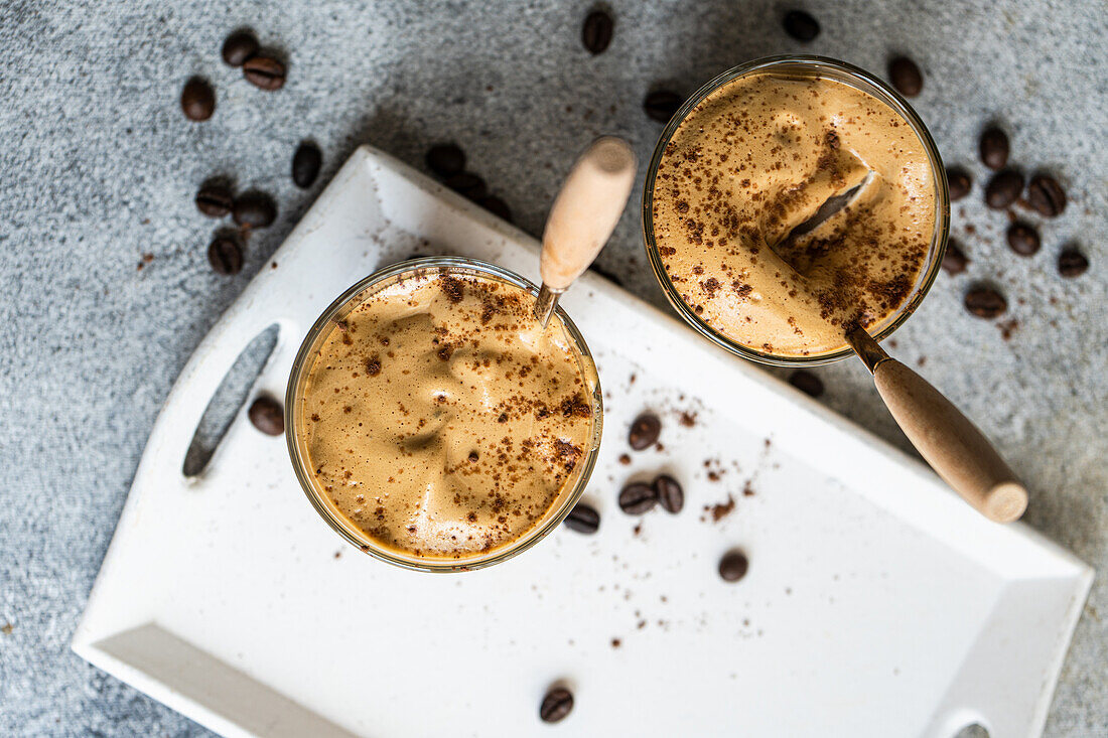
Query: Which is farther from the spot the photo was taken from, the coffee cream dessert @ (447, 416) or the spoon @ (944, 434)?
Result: coffee cream dessert
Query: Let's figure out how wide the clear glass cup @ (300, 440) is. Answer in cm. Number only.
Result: 8.3
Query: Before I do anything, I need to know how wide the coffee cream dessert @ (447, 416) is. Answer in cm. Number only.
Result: 7.5
